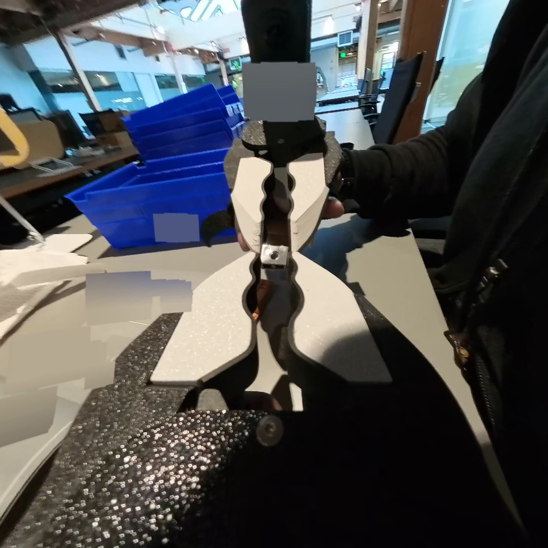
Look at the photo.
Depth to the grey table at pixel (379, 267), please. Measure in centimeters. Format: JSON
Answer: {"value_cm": 27.6}
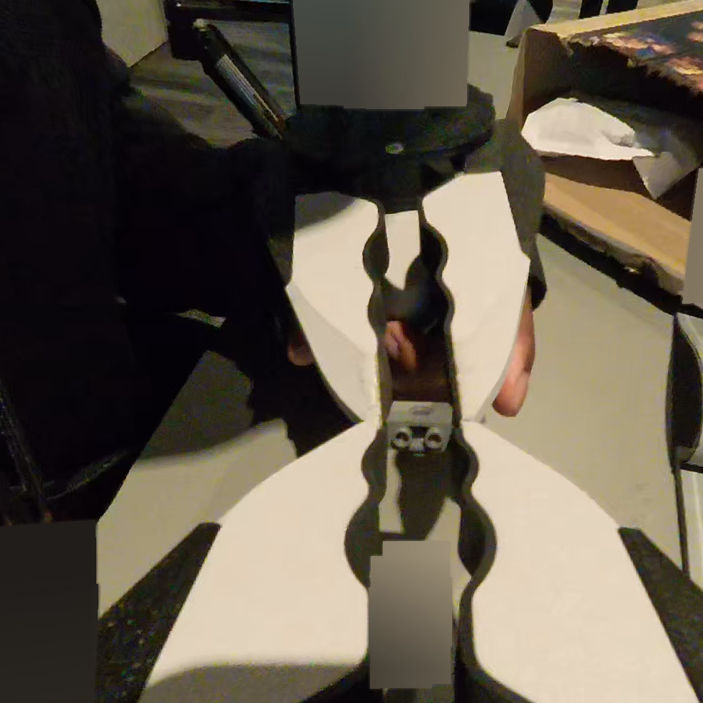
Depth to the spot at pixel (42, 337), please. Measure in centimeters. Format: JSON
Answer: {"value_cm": 23.6}
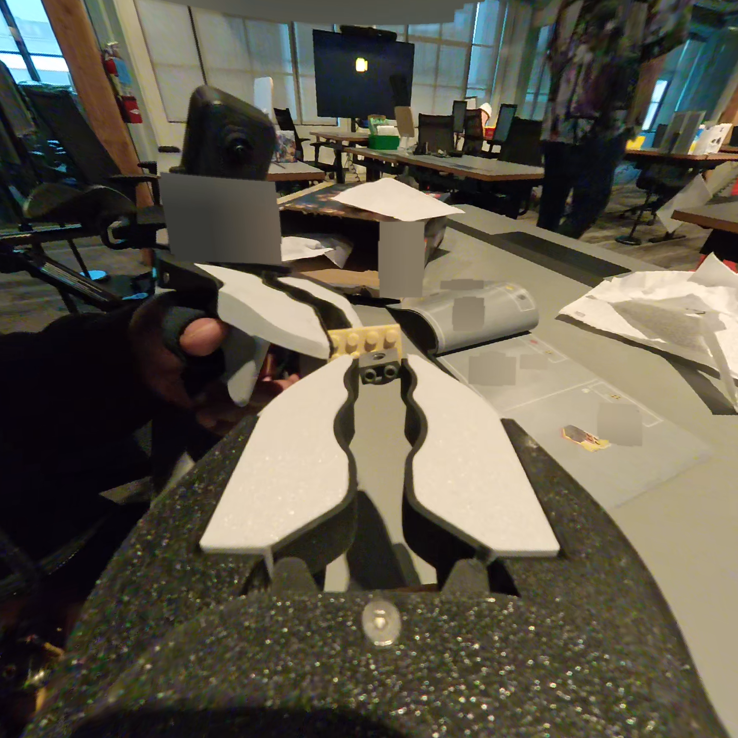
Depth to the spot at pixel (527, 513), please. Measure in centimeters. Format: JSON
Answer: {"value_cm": 6.8}
